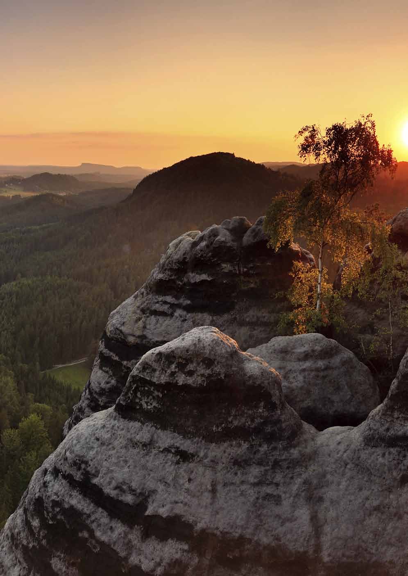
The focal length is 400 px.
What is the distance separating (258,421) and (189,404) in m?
3.47

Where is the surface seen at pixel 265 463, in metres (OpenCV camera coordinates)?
(2.92, 8.29, 19.03)

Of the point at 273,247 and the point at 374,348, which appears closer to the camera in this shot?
the point at 374,348

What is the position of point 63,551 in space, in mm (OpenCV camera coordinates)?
(-6906, 12948, 19750)

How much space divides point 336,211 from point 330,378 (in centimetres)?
1366

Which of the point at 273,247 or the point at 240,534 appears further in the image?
the point at 273,247

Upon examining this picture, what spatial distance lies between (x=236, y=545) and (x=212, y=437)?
15.0 feet

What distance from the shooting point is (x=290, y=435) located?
64.5 feet

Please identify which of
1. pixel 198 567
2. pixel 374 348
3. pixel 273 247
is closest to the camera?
pixel 198 567

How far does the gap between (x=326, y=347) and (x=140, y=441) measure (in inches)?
577

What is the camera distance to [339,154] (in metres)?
33.2

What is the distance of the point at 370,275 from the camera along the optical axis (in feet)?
109

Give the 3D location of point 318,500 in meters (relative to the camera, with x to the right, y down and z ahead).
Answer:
(5.18, 9.64, 18.22)

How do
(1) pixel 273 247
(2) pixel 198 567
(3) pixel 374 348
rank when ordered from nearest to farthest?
(2) pixel 198 567 < (3) pixel 374 348 < (1) pixel 273 247

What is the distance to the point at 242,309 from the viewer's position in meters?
38.8

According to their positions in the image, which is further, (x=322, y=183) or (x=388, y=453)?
(x=322, y=183)

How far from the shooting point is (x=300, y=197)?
33500 millimetres

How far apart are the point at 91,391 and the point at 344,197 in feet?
102

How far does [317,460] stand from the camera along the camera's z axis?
19484mm

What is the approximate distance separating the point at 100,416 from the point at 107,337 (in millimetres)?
19329

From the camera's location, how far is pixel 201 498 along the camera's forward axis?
18562mm

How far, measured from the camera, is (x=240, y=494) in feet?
60.8

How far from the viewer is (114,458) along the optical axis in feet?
66.8
